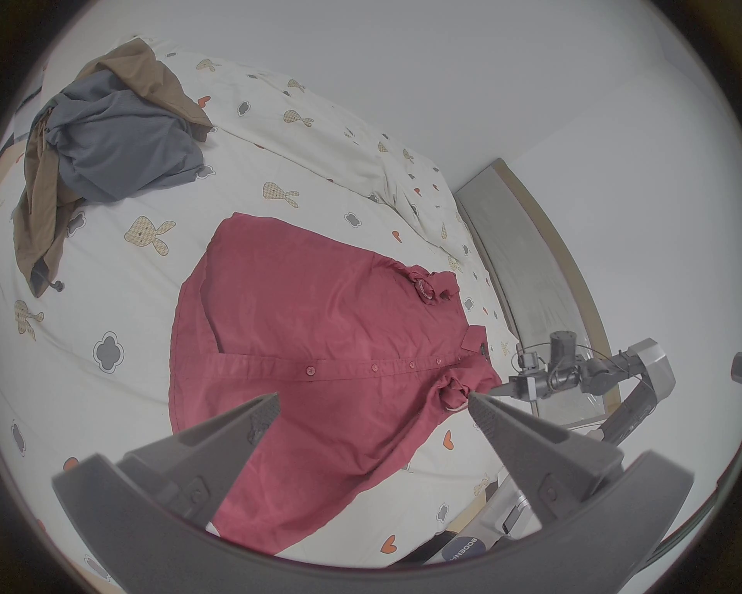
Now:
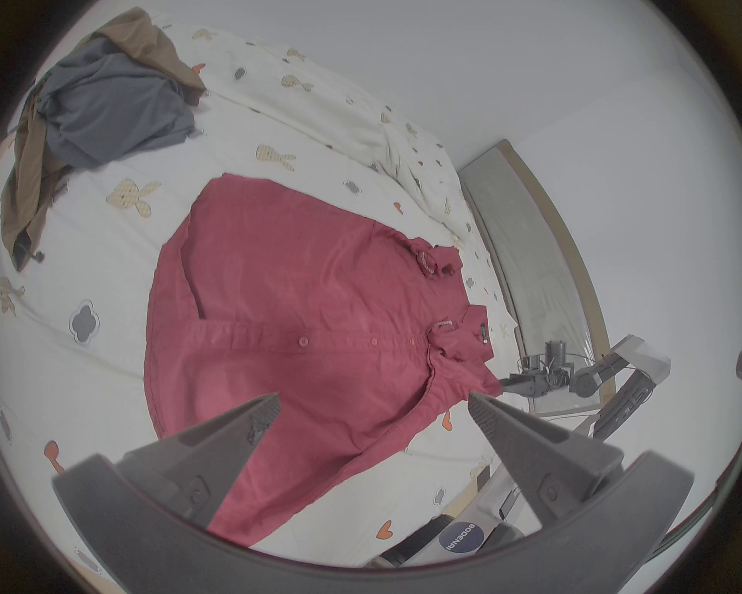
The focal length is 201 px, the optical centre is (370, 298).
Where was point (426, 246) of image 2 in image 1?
[424, 273]
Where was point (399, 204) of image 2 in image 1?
[397, 233]
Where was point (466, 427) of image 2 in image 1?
[468, 445]
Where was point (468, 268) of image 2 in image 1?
[467, 290]
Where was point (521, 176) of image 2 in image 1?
[516, 194]
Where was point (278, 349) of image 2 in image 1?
[289, 377]
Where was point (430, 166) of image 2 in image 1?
[427, 192]
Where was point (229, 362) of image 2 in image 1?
[245, 390]
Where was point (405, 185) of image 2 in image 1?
[403, 213]
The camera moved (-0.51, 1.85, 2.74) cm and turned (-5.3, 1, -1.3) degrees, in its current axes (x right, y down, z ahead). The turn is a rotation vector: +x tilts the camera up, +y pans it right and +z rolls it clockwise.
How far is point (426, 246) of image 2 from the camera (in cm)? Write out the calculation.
Same point in image 1: (424, 273)
Lens distortion: small
Without the rotation = (424, 273) rotated by (5.3, -1, 1.3) degrees = (422, 255)
Shift in y = 255 - 246 = 9 px, too small to triangulate
Depth by eye ≈ 44.1 cm
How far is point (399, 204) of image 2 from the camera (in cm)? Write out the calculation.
Same point in image 1: (397, 233)
Lens distortion: small
Without the rotation = (397, 233) rotated by (5.3, -1, 1.3) degrees = (396, 213)
Shift in y = 213 - 204 = 9 px, too small to triangulate
Depth by eye ≈ 51.9 cm
